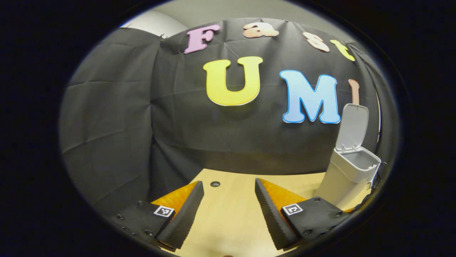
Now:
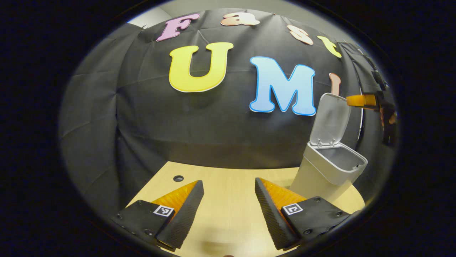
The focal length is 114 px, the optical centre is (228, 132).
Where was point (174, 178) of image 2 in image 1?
[211, 184]
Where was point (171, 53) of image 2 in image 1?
[204, 67]
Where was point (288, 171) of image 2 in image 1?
[316, 175]
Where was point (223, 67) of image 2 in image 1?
[257, 82]
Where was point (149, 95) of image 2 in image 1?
[186, 106]
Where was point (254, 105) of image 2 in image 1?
[286, 117]
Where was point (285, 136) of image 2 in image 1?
[314, 144]
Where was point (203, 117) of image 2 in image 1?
[241, 128]
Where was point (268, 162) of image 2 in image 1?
[298, 169]
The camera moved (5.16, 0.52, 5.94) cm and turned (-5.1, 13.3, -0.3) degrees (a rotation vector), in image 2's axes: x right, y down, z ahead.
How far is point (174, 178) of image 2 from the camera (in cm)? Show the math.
Match in image 1: (211, 184)
Lens distortion: too large to triangulate
Depth by eye ~ 50.7 cm
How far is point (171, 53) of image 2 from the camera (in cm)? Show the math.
Match in image 1: (204, 67)
Lens distortion: too large to triangulate
Depth by eye ~ 43.9 cm
